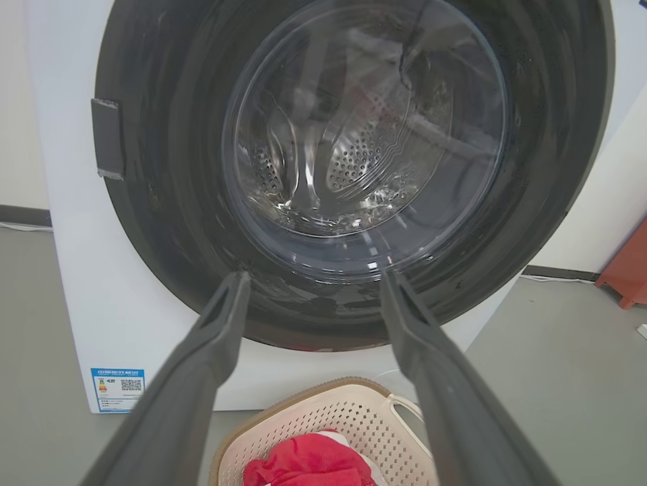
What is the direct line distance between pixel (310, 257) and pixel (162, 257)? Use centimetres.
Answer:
17.0
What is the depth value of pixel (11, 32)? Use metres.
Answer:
0.772
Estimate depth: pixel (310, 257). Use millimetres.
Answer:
419
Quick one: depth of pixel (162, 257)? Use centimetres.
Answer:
34.5
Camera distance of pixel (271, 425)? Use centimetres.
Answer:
48.3
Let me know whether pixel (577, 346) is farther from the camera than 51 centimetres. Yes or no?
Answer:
Yes
